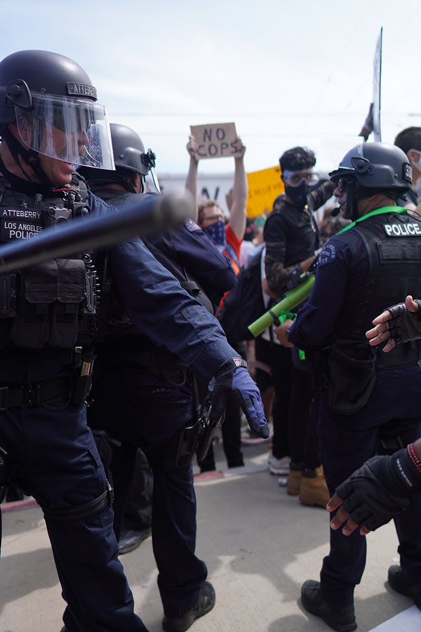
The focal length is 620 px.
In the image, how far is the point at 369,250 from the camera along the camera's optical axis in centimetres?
262

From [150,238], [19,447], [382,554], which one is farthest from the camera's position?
[382,554]

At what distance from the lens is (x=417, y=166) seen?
3.92m

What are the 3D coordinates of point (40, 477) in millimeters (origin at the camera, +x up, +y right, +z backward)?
(-523, -550, -1998)

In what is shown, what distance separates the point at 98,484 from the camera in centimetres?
208

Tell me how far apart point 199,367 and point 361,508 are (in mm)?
670

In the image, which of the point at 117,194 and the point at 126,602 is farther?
the point at 117,194

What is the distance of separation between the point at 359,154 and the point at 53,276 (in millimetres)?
1589

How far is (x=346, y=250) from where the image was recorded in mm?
2629

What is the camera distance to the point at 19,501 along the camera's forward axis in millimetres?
4195

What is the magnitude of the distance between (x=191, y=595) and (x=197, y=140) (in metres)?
3.15

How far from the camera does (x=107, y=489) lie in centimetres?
211

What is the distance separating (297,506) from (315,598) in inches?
49.7

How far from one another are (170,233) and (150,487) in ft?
5.75

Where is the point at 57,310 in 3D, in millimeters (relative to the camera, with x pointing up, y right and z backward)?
(16, -484, -1958)

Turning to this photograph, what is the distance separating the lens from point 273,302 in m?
4.40

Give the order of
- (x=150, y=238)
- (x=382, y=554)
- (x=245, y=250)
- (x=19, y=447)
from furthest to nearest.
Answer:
1. (x=245, y=250)
2. (x=382, y=554)
3. (x=150, y=238)
4. (x=19, y=447)

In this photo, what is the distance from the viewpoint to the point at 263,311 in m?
4.45

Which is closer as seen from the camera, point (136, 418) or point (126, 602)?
point (126, 602)

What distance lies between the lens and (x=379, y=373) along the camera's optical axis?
2.66m

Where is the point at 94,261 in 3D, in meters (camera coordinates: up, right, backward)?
(0.19, -0.41, -2.20)

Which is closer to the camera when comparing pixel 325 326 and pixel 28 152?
pixel 28 152

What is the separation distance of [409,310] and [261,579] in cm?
171
